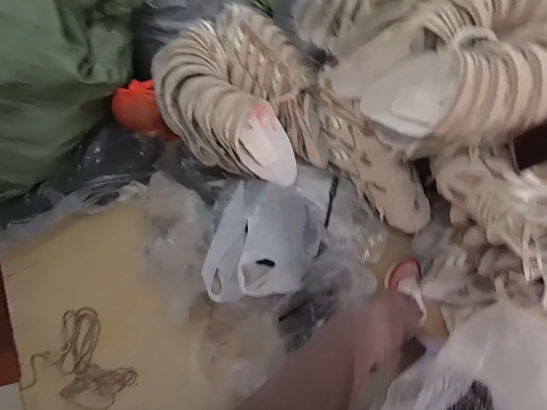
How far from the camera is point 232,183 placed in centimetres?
74.7

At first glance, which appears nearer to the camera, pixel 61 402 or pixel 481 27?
pixel 481 27

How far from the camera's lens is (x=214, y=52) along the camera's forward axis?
0.820 metres

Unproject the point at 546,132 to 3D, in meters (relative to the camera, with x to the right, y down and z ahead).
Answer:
(0.465, -0.124, 0.485)

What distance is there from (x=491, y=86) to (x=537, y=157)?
0.503 ft

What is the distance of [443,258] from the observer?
2.493 ft

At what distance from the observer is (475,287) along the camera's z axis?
0.762 m

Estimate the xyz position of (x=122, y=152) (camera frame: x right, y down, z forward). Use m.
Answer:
(-0.518, -0.180, 1.067)

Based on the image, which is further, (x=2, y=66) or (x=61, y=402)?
(x=2, y=66)

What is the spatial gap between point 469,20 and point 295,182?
474 mm

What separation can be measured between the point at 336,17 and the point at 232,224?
57.9cm

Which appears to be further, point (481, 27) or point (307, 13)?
point (307, 13)

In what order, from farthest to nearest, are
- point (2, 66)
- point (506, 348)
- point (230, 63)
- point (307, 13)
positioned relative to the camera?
point (2, 66) > point (230, 63) > point (307, 13) > point (506, 348)

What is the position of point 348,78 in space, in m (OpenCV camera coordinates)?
(0.166, -0.278, 0.655)

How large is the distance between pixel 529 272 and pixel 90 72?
1.176 metres

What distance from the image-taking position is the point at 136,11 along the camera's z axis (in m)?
0.959

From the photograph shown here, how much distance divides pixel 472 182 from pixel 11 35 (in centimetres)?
143.3

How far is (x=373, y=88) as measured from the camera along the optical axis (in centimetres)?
65.8

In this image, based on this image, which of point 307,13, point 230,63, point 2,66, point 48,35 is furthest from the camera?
point 48,35

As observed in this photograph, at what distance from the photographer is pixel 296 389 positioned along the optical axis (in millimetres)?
485

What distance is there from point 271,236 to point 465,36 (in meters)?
0.549

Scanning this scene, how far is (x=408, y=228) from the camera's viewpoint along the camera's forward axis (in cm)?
75.9

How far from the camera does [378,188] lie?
759 mm
